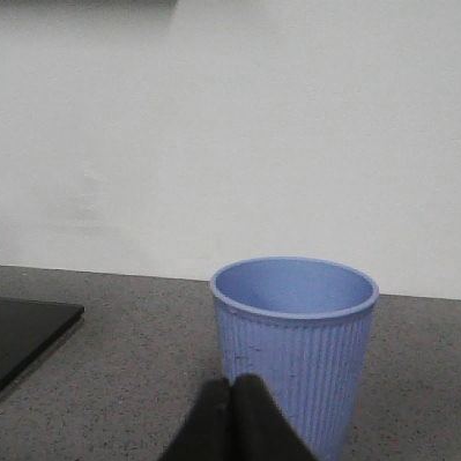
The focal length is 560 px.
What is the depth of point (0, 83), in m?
0.561
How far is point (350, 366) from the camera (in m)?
0.261
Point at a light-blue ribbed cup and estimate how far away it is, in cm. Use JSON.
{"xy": [297, 357], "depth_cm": 24.6}
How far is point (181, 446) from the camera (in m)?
0.079
